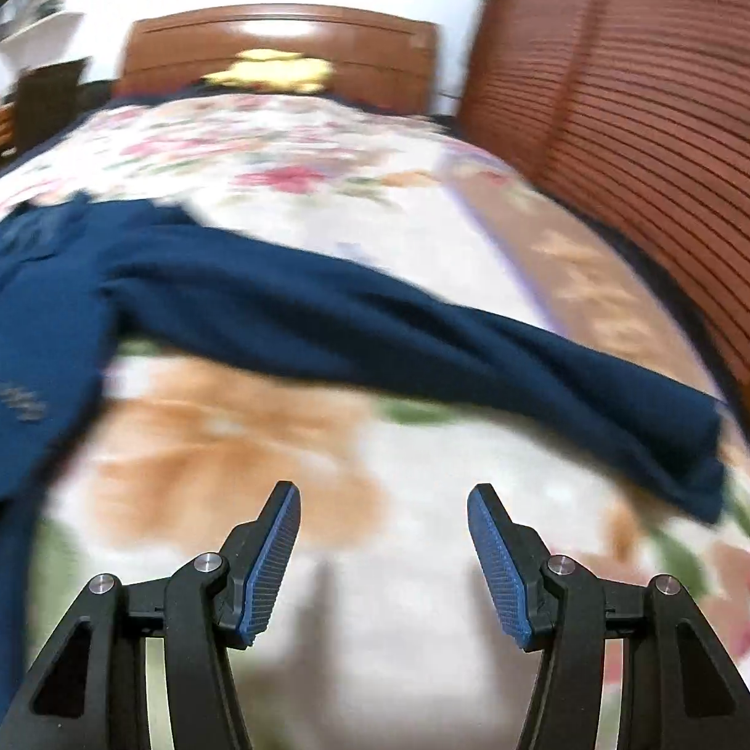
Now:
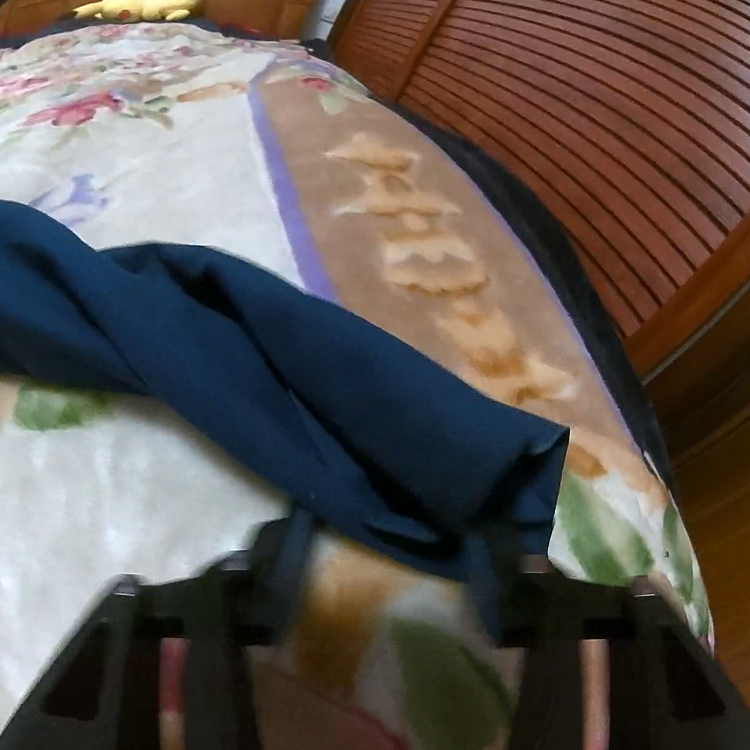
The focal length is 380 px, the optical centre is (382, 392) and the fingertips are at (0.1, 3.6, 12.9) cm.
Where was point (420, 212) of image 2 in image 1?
[613, 300]
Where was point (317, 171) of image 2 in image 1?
[538, 265]
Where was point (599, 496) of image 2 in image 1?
[736, 478]
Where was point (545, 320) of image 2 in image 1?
[694, 375]
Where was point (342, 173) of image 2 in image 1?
[552, 267]
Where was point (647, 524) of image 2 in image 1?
out of view
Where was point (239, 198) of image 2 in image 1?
[498, 283]
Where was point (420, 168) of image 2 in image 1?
[602, 264]
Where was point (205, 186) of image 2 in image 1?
[469, 271]
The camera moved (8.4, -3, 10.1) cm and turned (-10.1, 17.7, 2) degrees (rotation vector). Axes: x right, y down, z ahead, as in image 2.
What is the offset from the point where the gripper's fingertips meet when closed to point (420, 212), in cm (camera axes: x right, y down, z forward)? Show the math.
Same point in image 1: (613, 300)
Lens distortion: too large to triangulate
Depth ≈ 21.4 cm
Right of the camera ≈ 2.3 cm
Down from the camera ≈ -11.0 cm
Offset = (right, down, depth) - fingertips = (2.3, -11.0, 21.4) - (0.1, 3.6, 12.9) = (2.2, -14.6, 8.5) cm
Between the fingers? no
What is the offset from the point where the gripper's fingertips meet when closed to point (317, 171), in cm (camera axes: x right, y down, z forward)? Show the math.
Same point in image 1: (538, 265)
Lens distortion: too large to triangulate
Depth ≈ 21.8 cm
Right of the camera ≈ -4.3 cm
Down from the camera ≈ -14.6 cm
Offset = (right, down, depth) - fingertips = (-4.3, -14.6, 21.8) - (0.1, 3.6, 12.9) = (-4.4, -18.2, 8.9) cm
Between the fingers? no
